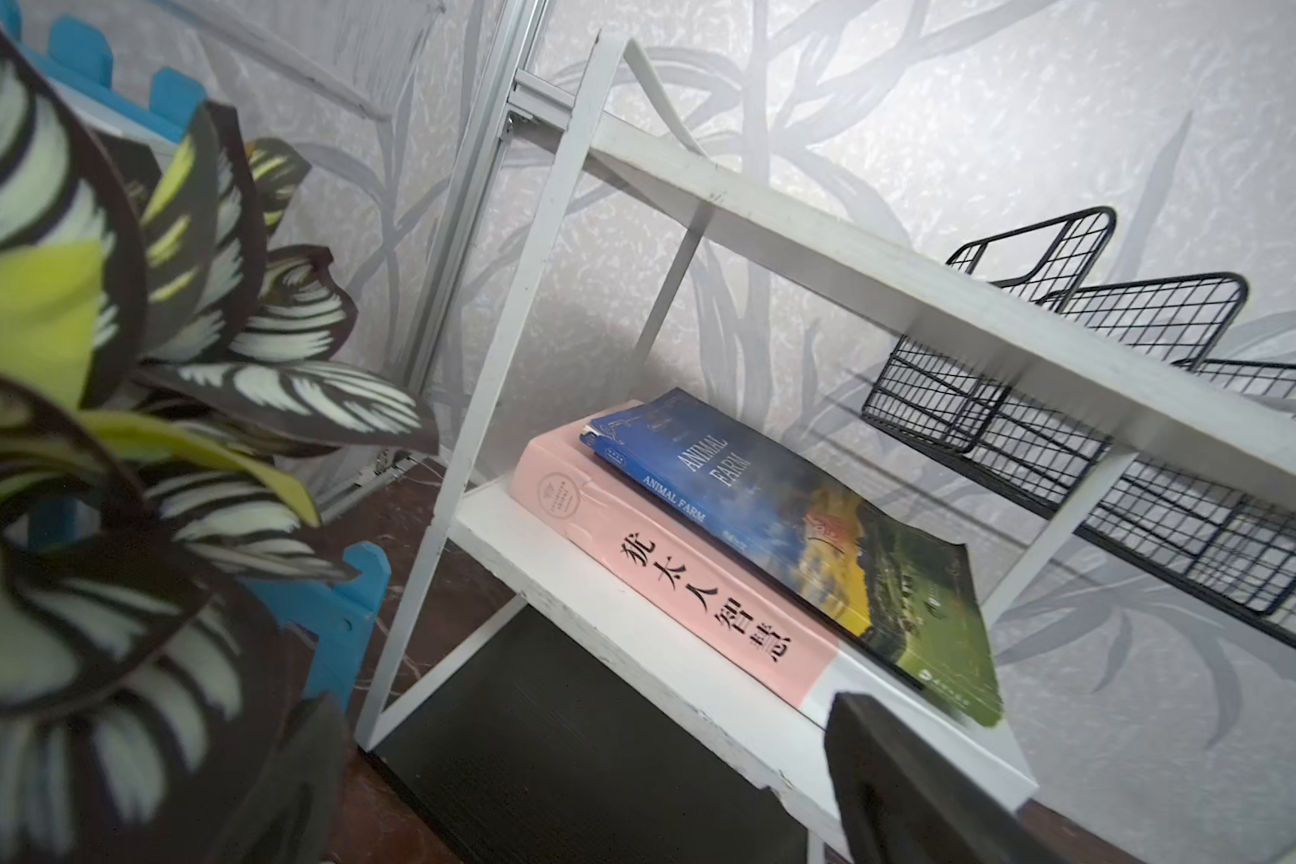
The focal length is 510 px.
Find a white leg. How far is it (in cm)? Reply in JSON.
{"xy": [603, 63], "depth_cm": 18.4}
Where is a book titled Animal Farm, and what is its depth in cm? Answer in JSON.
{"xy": [871, 572], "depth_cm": 26.1}
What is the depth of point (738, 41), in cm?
47.0
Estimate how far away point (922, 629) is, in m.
0.231
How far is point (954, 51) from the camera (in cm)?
44.2
